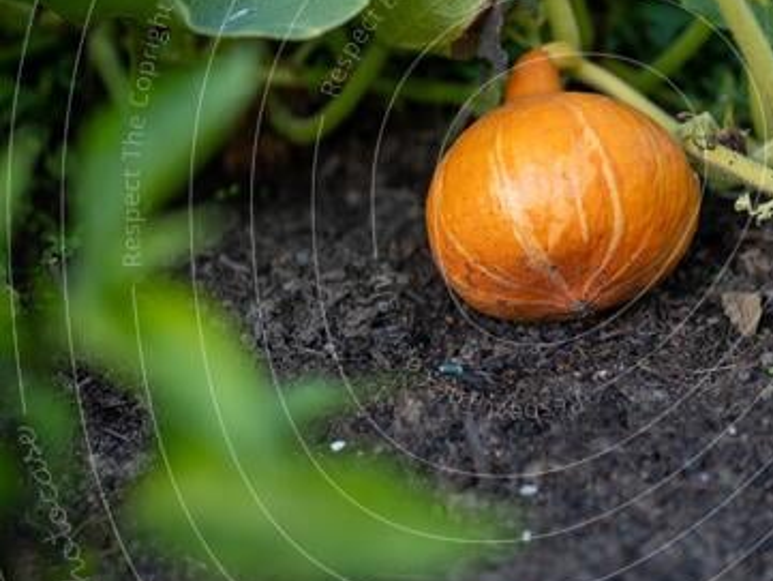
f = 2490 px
Q: Next, the distance between the orange pumpkin at pixel x=559, y=202 and the green stem at pixel x=739, y=24. Answer in a sentence.
A: The vector from the orange pumpkin at pixel x=559, y=202 to the green stem at pixel x=739, y=24 has a length of 0.15 meters.
Q: What distance is the orange pumpkin at pixel x=559, y=202 from the camera at? Answer in a sentence.
A: The orange pumpkin at pixel x=559, y=202 lies at roughly 1.49 meters from the camera.
Q: How far is the spot at pixel x=390, y=112 beyond the spot at pixel x=452, y=221 as seen from the camera? Answer in a sentence.
A: Taking the spot at pixel x=452, y=221 as the reference, the spot at pixel x=390, y=112 is farther away by 0.34 meters.
Q: Find the depth of the green stem at pixel x=739, y=24. Answer in a sentence.
A: The scene depth at the green stem at pixel x=739, y=24 is 1.43 meters.
Q: Taking depth into account, what's the distance between the spot at pixel x=564, y=371 and the spot at pixel x=696, y=552? Answer in a sentence.
A: The 3D distance between the spot at pixel x=564, y=371 and the spot at pixel x=696, y=552 comes to 0.21 meters.
Q: What depth does the camera see the spot at pixel x=564, y=371 at? Answer in a sentence.
A: Measured from the camera, the spot at pixel x=564, y=371 is 1.54 meters away.
